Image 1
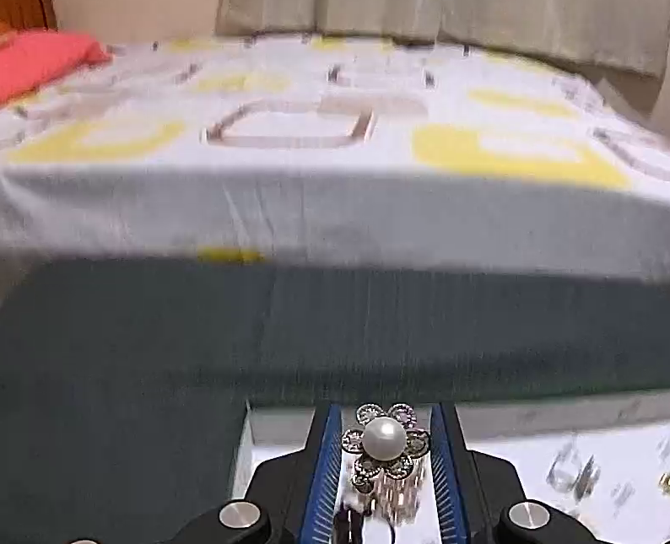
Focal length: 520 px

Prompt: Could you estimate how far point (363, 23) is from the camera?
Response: 168.7cm

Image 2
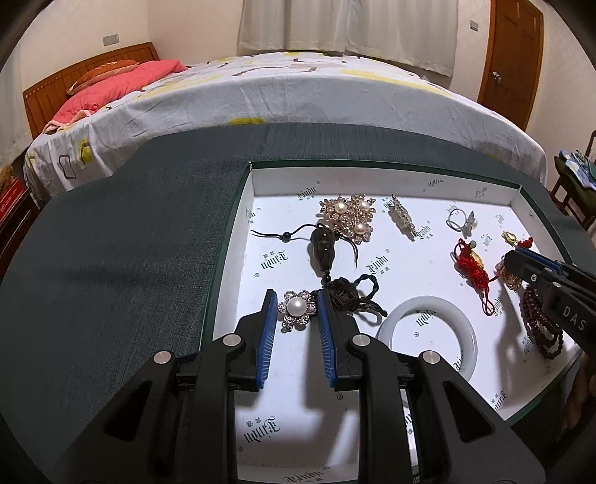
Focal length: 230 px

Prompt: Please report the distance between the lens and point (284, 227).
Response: 17.7cm

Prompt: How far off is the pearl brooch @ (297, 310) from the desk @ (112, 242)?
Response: 18.6cm

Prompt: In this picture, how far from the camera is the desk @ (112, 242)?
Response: 16.6cm

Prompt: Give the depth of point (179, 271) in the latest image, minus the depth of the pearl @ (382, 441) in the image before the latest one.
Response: 3.0cm

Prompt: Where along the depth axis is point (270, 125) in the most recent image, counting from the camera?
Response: 38.0cm

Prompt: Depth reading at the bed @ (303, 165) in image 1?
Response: 55.0cm

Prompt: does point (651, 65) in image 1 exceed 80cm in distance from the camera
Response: yes

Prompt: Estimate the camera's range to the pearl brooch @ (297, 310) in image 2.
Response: 12.4cm

